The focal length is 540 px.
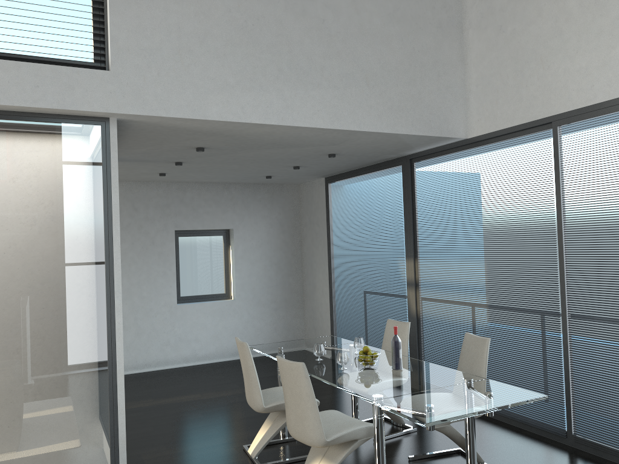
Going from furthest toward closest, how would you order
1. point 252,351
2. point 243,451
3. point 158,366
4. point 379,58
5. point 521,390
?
point 252,351
point 158,366
point 379,58
point 243,451
point 521,390

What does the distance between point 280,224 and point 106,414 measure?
5.07 meters

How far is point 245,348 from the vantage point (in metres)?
4.20

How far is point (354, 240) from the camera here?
23.9 feet

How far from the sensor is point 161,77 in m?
3.98

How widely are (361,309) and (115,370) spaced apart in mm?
3896

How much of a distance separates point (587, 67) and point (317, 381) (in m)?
4.53

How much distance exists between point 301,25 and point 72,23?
1.78 meters

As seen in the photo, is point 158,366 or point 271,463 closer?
point 271,463

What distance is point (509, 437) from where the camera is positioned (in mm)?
4574

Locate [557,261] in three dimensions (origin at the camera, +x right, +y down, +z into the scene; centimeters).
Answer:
(205, 25, 445)

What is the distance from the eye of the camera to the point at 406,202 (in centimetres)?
621

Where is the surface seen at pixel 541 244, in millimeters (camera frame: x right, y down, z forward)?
(1985, 111, 4579)

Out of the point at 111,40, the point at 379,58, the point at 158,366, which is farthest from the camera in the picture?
the point at 158,366

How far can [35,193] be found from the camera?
372cm

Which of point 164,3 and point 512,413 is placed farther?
point 512,413

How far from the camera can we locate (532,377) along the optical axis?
4.66 metres

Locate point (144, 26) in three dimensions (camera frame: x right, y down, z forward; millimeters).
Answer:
(-1211, -1513, 3940)

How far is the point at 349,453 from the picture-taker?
3.58 metres

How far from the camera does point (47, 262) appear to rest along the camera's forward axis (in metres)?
3.73

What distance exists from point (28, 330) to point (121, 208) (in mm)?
4063

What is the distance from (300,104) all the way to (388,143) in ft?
4.20
